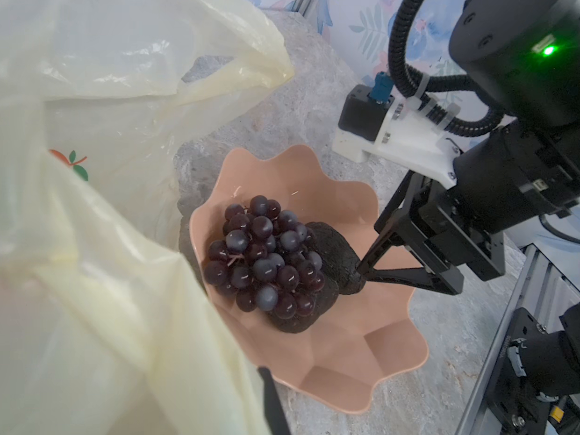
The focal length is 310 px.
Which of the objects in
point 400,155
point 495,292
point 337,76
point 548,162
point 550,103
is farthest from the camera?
point 337,76

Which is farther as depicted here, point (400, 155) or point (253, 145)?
point (253, 145)

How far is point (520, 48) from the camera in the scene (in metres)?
0.142

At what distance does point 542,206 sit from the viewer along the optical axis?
205 millimetres

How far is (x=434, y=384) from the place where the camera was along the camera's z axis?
38.4cm

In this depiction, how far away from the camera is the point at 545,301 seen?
0.588m

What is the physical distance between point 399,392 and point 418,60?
25.01 inches

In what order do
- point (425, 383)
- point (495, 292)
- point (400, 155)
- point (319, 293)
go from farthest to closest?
point (495, 292) → point (425, 383) → point (319, 293) → point (400, 155)

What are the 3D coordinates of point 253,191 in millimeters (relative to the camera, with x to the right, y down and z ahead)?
(-42, -27, 340)

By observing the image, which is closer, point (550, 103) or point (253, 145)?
point (550, 103)

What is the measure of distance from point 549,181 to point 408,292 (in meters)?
0.191

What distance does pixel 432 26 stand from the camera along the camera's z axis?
675 millimetres

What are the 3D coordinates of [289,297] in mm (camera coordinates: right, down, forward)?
(-2, 58, 250)

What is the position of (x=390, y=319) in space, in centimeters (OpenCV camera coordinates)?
(10.2, 9.9, 34.8)

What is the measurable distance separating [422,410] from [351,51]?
74.5 cm

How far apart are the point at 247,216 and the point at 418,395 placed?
0.871 ft

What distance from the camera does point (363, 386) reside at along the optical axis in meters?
0.274

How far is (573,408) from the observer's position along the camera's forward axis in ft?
1.479

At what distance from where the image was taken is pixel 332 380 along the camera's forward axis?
0.275 meters

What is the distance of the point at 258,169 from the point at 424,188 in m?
0.171

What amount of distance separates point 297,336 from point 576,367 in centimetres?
33.6

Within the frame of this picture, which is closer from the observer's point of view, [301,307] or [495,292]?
[301,307]

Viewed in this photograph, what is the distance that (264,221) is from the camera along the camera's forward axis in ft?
0.886
